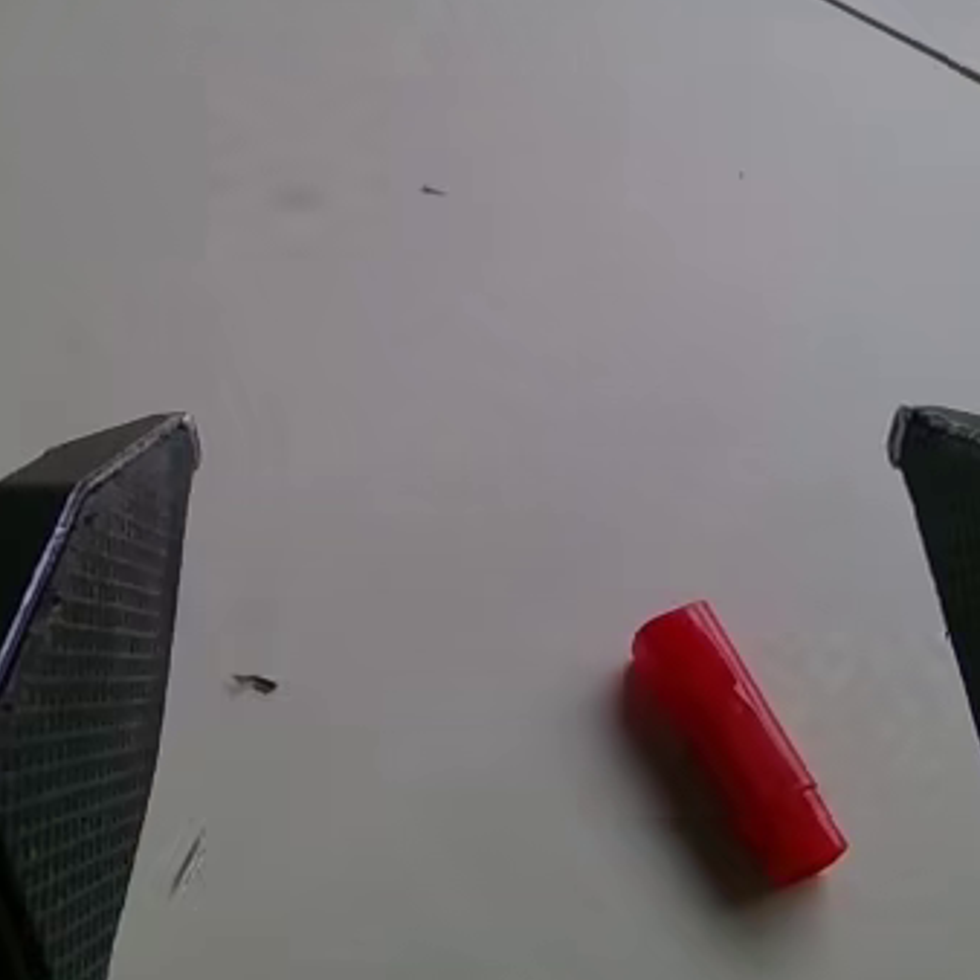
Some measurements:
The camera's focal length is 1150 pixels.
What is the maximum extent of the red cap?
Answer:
I'd guess 3.1 centimetres.
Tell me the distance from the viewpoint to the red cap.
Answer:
Depth: 13.1 centimetres.
